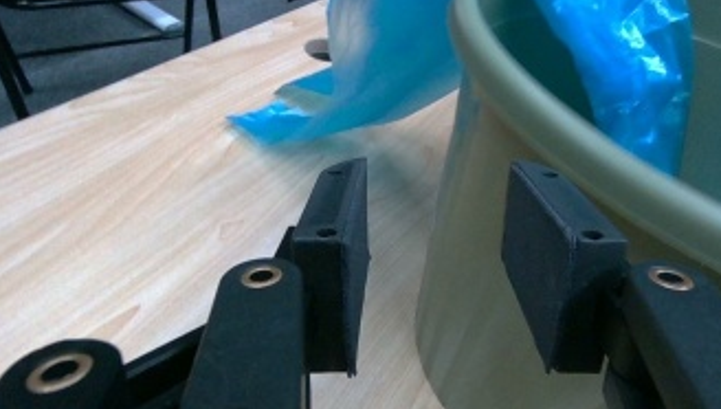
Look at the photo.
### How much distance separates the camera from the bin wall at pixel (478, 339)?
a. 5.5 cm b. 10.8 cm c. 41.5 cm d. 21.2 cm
d

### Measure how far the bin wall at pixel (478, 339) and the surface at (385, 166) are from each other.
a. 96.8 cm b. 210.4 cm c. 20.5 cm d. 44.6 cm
c

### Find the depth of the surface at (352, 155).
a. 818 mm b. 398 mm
b

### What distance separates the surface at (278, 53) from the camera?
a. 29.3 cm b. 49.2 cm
b

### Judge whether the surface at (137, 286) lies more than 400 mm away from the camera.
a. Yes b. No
b

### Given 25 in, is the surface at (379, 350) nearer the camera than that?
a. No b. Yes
b

